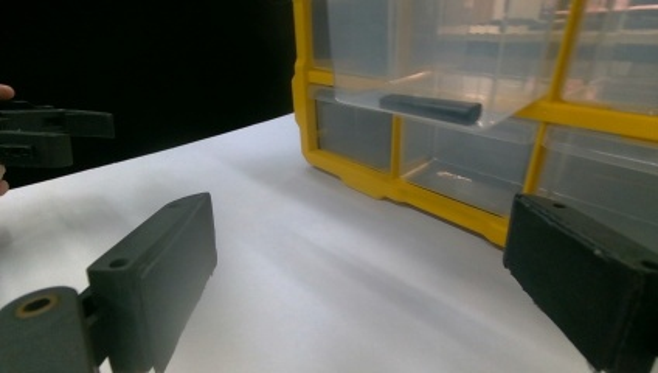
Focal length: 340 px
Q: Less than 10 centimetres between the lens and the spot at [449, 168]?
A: nope
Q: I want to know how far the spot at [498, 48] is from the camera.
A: ~17.4 centimetres
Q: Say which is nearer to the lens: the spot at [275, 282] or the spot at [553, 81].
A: the spot at [553, 81]
